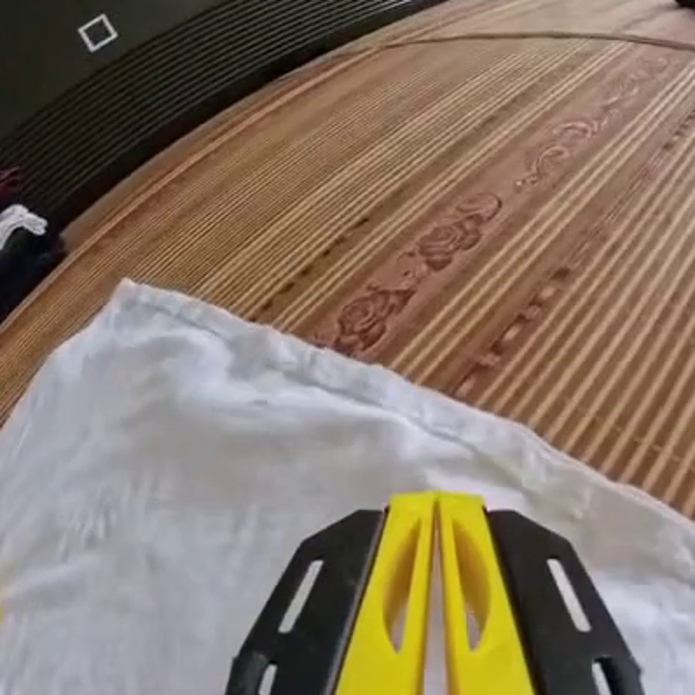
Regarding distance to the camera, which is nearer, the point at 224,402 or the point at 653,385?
the point at 653,385

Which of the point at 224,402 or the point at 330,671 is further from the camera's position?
the point at 224,402

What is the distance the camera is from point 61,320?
0.609 metres

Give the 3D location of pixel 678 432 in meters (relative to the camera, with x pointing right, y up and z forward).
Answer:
(0.161, -0.037, 0.202)

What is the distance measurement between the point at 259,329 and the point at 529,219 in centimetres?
22.6

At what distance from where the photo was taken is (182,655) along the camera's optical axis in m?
0.223

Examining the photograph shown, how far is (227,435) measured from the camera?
316 mm

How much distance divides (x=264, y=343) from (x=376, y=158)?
29.3 cm

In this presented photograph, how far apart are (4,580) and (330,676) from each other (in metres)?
0.405

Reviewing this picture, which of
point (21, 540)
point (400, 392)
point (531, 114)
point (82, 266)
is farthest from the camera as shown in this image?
point (82, 266)

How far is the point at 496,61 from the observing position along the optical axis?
67.9cm

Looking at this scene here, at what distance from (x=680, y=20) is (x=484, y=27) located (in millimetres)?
375

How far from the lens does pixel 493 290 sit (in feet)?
1.058

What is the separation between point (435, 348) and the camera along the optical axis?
30.5 cm

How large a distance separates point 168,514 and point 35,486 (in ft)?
0.608

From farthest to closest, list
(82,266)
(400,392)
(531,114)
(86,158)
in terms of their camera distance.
(86,158) → (82,266) → (531,114) → (400,392)

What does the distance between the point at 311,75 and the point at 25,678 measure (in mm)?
1065

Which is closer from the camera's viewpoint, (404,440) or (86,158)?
(404,440)

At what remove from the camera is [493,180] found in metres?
0.424

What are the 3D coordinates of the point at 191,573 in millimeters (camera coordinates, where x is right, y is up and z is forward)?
(-93, -123, 256)

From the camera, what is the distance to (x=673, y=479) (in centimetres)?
18.7

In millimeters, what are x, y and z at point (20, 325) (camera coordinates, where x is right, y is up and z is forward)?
(-501, 51, 680)

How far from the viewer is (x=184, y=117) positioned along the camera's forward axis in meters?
1.247
